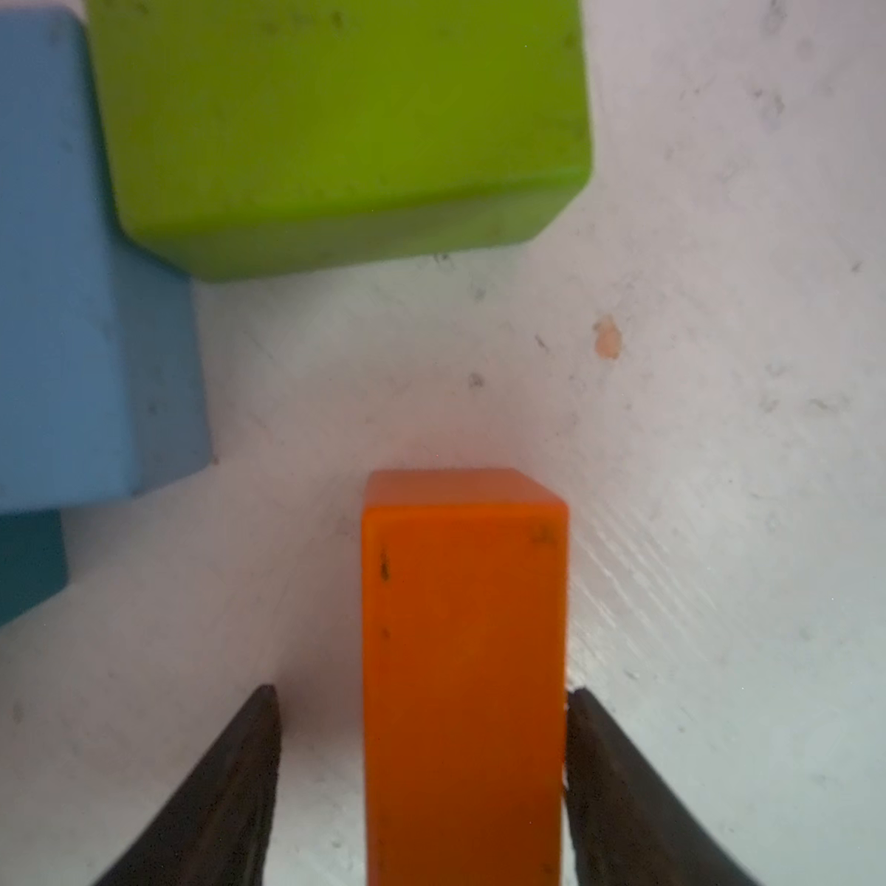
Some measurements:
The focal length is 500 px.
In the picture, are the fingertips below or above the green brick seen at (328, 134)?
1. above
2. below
2
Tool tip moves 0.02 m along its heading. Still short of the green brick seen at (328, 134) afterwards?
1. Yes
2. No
2
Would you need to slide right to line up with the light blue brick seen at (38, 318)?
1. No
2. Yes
1
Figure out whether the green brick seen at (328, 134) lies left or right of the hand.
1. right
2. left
2
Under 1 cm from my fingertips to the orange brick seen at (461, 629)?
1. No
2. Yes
1
